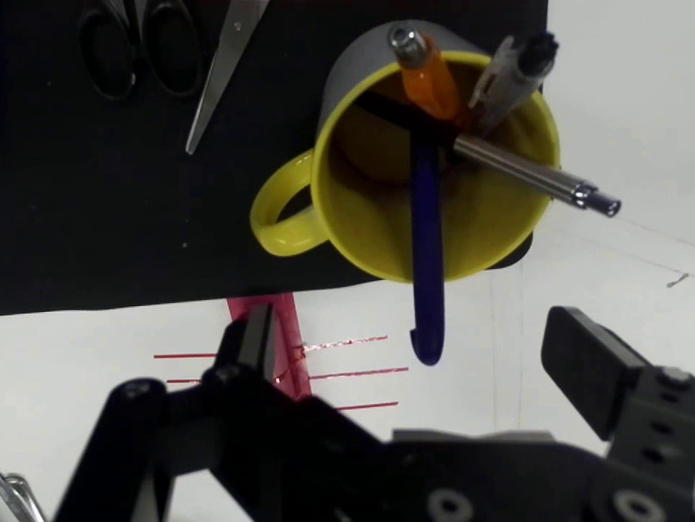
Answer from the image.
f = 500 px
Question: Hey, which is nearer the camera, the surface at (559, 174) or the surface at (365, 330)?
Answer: the surface at (559, 174)

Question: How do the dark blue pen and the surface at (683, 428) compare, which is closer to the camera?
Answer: the surface at (683, 428)

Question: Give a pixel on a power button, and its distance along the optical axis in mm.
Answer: not visible

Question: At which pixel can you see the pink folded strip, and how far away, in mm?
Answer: (293, 327), 324 mm

